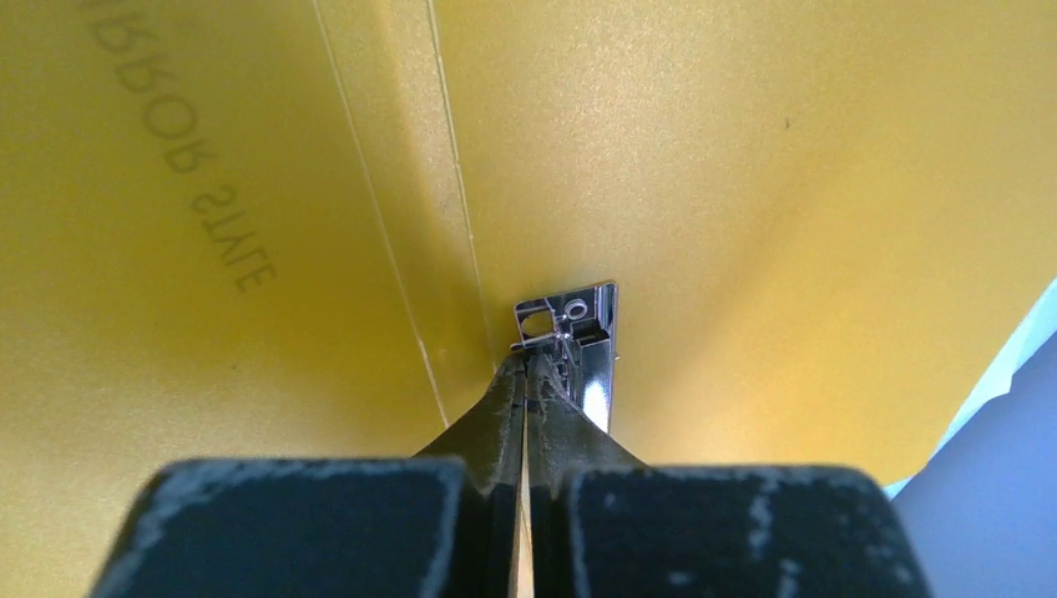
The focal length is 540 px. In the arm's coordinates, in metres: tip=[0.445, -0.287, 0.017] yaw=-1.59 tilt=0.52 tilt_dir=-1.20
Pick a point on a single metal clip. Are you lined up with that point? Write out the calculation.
Single metal clip: at (576, 327)
Where the gripper would land: (526, 368)
Gap right in the picture ≈ 0.016 m
Gap up in the picture ≈ 0.009 m
Picture right, in the arm's axes = (cos(yaw), sin(yaw)) = (cos(-1.59), sin(-1.59)) = (-0.019, -1.000)
Picture up, in the arm's axes = (-sin(yaw), cos(yaw)) = (1.000, -0.019)
Move = gap right × picture right + gap up × picture up = 0.016 × (-0.019, -1.000) + 0.009 × (1.000, -0.019) = (0.009, -0.016) m
Target = tip + move = (0.445, -0.287) + (0.009, -0.016) = (0.454, -0.303) m
Distance to move = √(0.009² + (-0.016)²) = 0.018 m
Lined up (within 0.02 m)? 0.018 < 0.02, so yes
